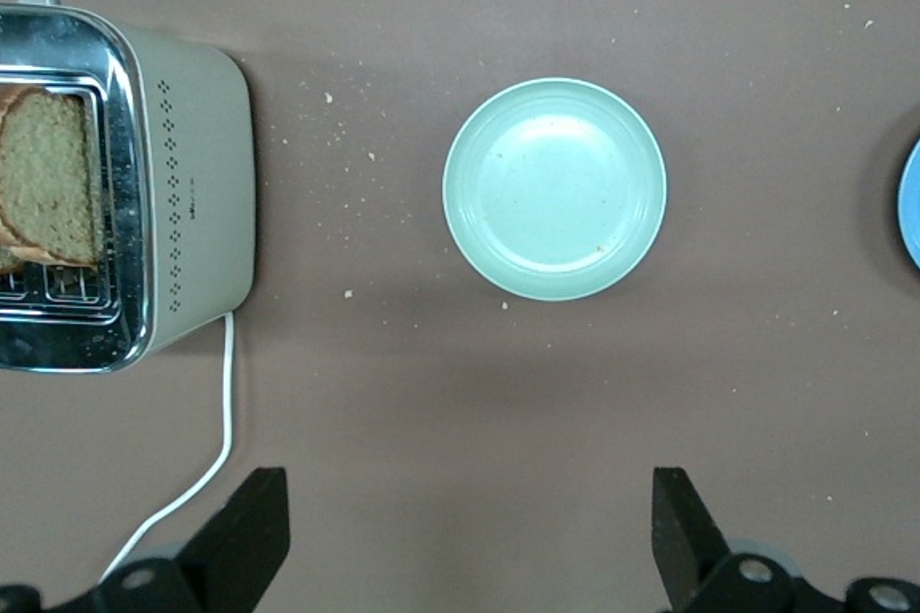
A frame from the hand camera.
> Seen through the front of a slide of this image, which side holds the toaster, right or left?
left
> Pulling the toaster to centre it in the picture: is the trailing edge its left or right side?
left
